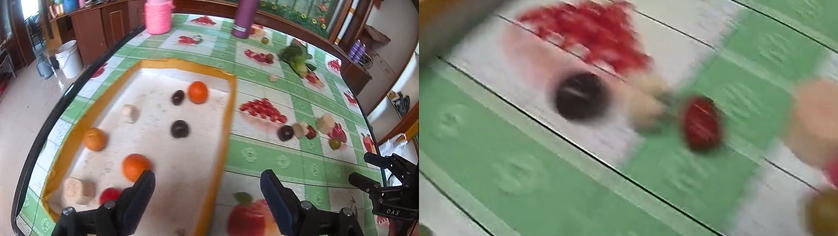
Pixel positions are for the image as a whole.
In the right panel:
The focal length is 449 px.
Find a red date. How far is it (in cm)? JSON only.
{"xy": [702, 122], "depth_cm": 20.7}
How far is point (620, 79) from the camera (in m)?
0.242
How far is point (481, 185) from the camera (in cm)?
20.7
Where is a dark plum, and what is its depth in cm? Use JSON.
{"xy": [580, 95], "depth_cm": 23.6}
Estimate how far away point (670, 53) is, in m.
0.252
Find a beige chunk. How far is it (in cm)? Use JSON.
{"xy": [826, 115], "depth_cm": 19.8}
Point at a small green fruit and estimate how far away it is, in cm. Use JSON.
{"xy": [830, 214], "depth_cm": 18.2}
